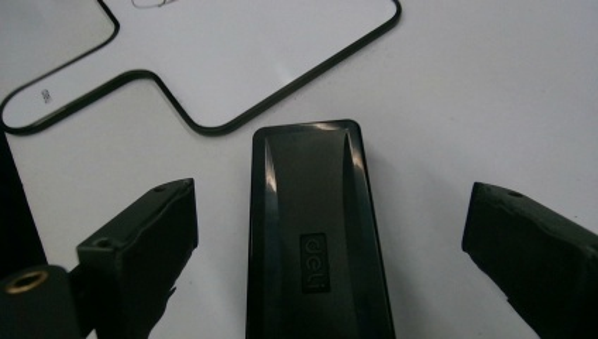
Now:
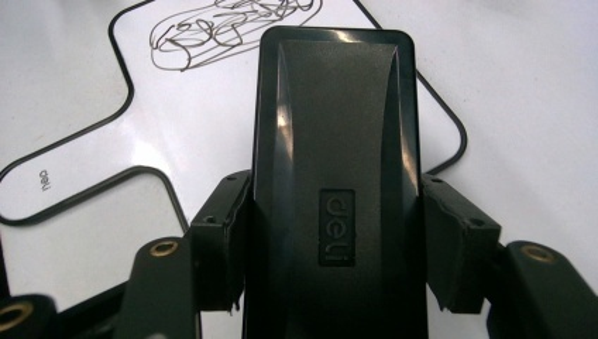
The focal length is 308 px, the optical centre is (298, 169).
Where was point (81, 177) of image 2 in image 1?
[79, 89]
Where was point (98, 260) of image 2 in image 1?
[100, 146]
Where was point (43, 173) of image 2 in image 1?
[44, 91]
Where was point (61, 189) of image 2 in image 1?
[61, 100]
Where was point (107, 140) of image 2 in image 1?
[100, 61]
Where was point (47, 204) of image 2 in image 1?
[50, 112]
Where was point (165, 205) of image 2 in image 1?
[157, 97]
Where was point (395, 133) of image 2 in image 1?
moved
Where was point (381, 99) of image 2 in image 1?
moved
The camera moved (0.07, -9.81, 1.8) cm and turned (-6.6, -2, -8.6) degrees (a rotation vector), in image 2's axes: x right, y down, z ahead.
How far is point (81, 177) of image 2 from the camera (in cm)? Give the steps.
Same point in image 1: (79, 89)
Lens distortion: small
Corrected for the turn = (79, 89) rotated by (6.6, 2, 8.6) degrees = (103, 20)
Disparity in y = 20 - 177 = -157 px
Pixels from centre = 20 - 169 = -149 px
Depth = (focal length * move down - pixels from centre * move ahead) / disparity = (308 * (-9.81) - (-149) * 1.8) / (-157) = (-3021.48 - (-268.2)) / (-157) = -2753.28 / (-157) = 17.5 cm
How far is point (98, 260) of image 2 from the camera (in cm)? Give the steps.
Same point in image 1: (100, 146)
Lens distortion: small
Corrected for the turn = (100, 146) rotated by (6.6, 2, 8.6) degrees = (119, 82)
Disparity in y = 82 - 260 = -178 px
Pixels from centre = 82 - 169 = -87 px
Depth = (focal length * move down - pixels from centre * move ahead) / disparity = (308 * (-9.81) - (-87) * 1.8) / (-178) = (-3021.48 - (-156.6)) / (-178) = -2864.88 / (-178) = 16.1 cm
